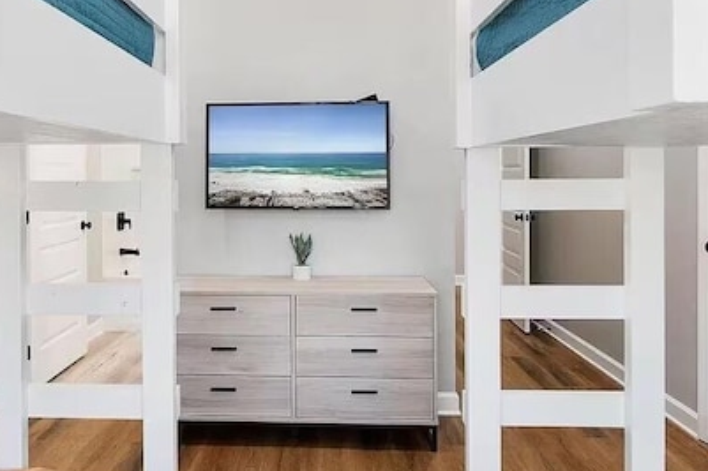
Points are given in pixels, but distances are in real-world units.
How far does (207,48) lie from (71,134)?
7.49 feet

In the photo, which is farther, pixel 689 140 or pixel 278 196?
pixel 278 196

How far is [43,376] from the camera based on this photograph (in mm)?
3672

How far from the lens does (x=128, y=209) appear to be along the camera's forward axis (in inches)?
65.7

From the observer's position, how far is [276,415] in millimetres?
3003

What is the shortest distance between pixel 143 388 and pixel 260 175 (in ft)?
5.80

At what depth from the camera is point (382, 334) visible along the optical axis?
3001 millimetres

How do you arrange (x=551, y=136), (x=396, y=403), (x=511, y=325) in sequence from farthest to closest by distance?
(x=511, y=325) → (x=396, y=403) → (x=551, y=136)

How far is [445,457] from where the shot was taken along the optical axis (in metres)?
2.95

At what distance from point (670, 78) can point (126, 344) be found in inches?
177

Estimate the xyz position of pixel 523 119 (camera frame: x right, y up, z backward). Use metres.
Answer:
(0.30, 0.21, -1.19)

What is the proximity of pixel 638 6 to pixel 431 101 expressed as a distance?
9.18ft

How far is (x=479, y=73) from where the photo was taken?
1602 millimetres

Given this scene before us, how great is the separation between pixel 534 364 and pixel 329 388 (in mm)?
1897

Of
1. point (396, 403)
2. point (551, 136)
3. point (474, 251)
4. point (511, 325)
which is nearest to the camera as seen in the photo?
point (551, 136)

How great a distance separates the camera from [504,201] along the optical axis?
5.50 feet

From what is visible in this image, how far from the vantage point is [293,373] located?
9.84ft

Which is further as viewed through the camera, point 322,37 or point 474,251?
point 322,37

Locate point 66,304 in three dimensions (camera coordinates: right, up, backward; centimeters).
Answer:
(-77, -18, -170)

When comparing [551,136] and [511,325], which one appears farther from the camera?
[511,325]

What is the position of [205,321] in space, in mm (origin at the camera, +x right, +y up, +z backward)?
(-686, -395, -2983)

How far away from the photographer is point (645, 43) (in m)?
0.66

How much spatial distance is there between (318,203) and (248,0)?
45.2 inches
